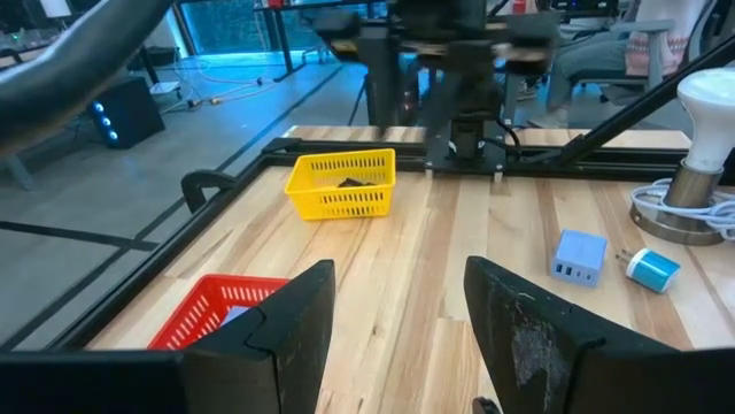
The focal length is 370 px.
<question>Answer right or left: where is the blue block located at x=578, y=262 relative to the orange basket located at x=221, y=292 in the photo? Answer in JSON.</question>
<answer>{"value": "right"}</answer>
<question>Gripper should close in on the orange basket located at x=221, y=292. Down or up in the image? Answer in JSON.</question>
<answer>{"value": "down"}</answer>
